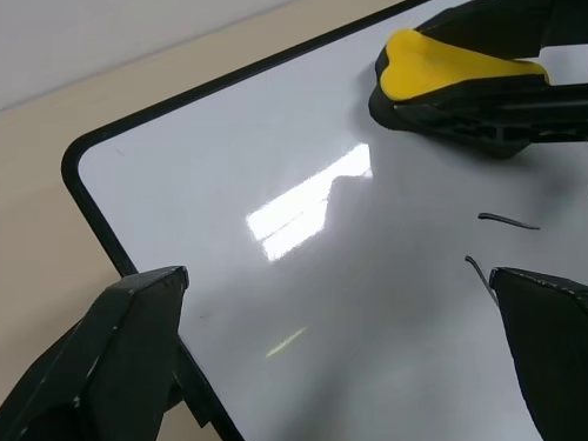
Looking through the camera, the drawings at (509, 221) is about 0.185 m away.
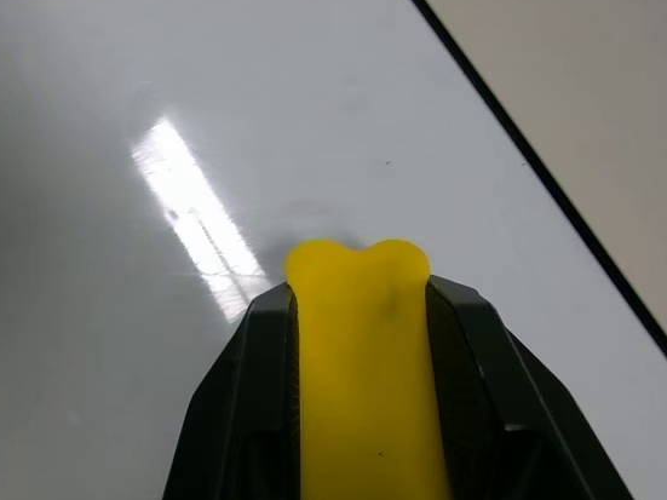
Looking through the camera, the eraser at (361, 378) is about 0.085 m away.
